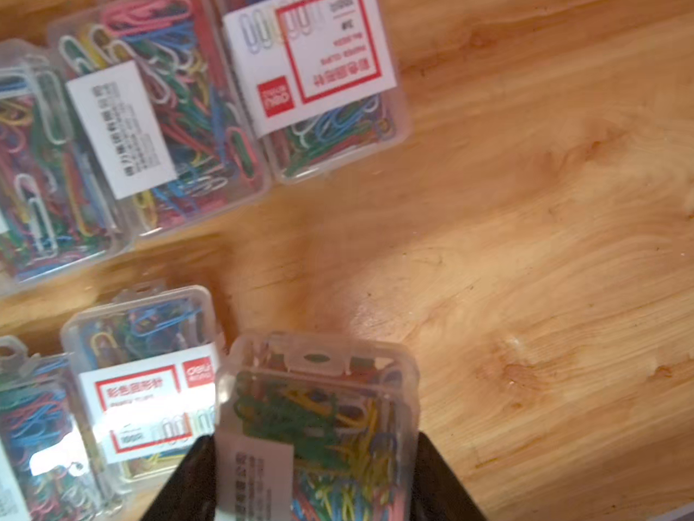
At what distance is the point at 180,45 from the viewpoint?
0.357ft

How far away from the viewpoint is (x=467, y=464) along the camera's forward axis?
0.197 m

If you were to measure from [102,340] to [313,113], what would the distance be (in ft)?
0.346

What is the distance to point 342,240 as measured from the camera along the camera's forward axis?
0.157 m

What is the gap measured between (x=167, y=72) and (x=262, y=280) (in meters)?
0.079

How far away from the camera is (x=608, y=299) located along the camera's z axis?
19.3cm

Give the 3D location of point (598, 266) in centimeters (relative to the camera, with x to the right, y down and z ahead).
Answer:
(11.9, 0.2, 18.7)

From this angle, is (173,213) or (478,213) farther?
(478,213)

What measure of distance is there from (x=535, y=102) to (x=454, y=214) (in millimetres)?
56

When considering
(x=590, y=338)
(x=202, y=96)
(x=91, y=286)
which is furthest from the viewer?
(x=590, y=338)

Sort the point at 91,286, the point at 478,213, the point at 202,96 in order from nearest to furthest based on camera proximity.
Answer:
the point at 202,96, the point at 91,286, the point at 478,213

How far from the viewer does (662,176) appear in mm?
184

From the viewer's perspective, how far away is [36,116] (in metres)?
0.105

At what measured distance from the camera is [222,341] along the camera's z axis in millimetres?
139

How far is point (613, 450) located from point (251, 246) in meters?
0.218

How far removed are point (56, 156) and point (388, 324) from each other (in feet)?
0.461

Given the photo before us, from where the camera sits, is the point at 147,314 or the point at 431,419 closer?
the point at 147,314

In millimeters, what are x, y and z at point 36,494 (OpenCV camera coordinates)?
(-116, 81, 129)

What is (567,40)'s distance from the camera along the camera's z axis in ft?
0.526

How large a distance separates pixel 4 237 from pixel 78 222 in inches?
0.88

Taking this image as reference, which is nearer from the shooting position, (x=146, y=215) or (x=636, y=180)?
(x=146, y=215)

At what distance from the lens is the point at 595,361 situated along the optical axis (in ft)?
0.654

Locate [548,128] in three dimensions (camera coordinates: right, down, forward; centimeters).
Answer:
(8.7, -5.4, 16.7)
